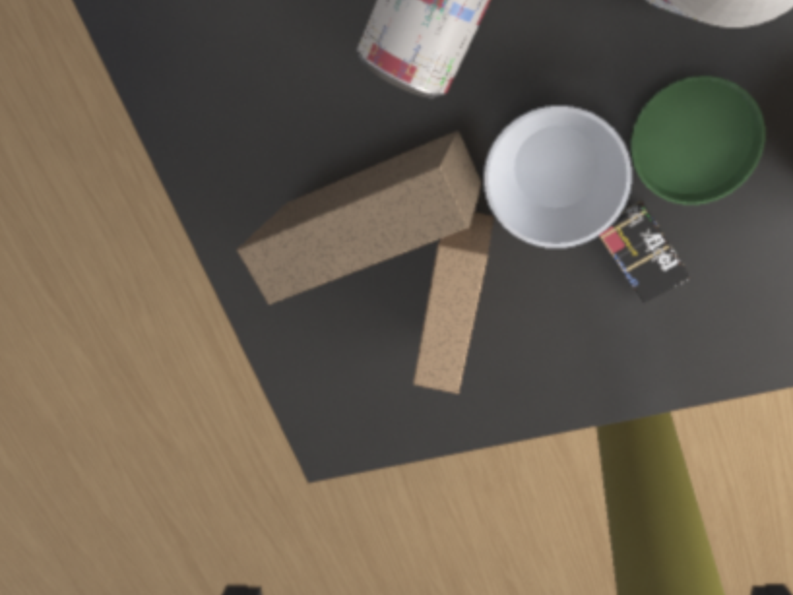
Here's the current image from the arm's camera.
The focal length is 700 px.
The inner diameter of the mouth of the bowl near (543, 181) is 0.078 m.
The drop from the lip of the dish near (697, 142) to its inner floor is 0.010 m.
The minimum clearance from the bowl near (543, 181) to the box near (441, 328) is 0.008 m.
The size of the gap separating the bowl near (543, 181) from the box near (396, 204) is 0.006 m.
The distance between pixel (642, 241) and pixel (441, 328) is 0.134 m.
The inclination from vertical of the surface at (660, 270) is 90 degrees.
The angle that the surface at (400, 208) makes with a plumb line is 90 degrees.
